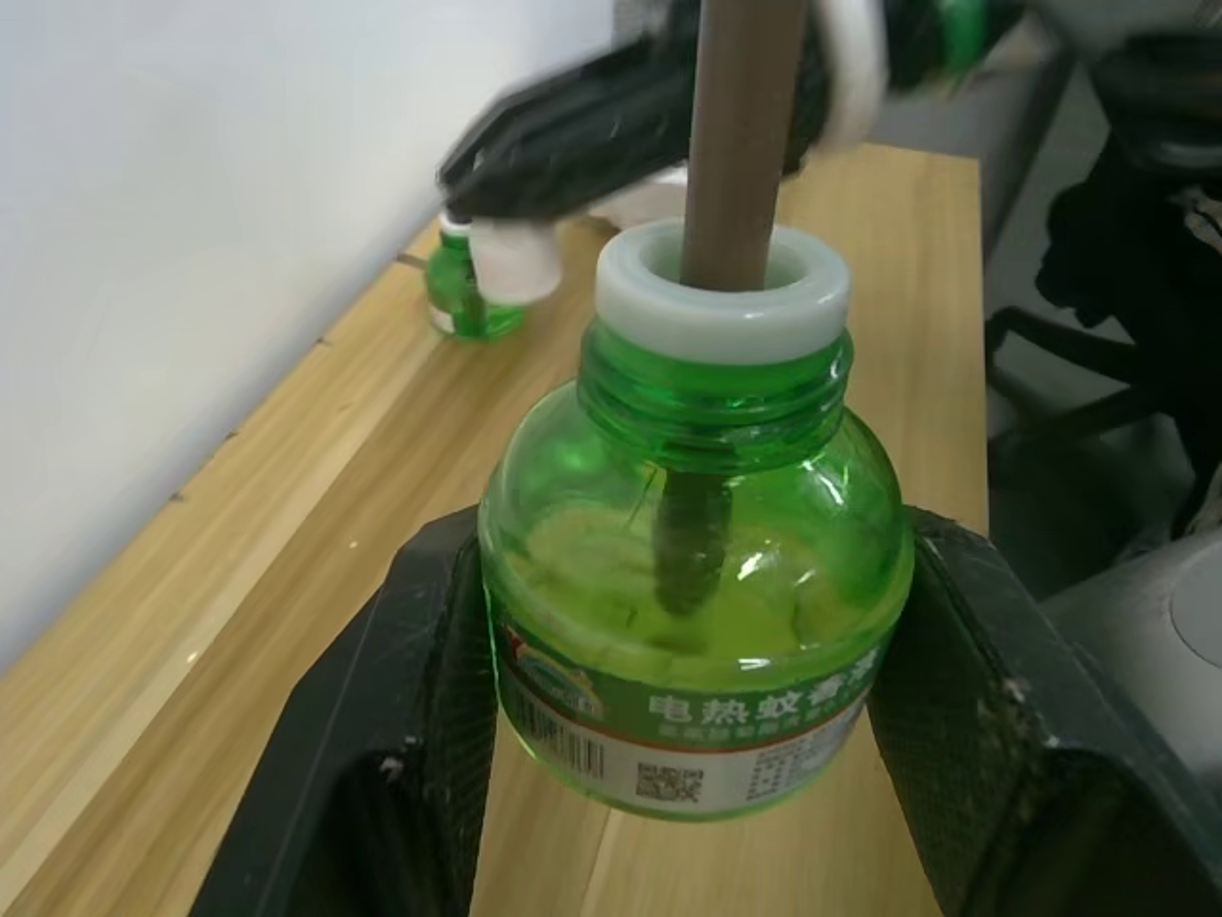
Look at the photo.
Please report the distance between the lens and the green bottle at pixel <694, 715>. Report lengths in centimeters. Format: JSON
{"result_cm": 6.7}
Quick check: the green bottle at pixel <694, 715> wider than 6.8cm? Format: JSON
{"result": false}
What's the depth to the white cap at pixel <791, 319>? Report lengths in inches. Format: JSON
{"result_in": 2.3}
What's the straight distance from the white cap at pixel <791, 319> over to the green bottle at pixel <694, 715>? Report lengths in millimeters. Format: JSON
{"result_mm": 35}
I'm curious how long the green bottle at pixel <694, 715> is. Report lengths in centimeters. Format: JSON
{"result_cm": 5.8}
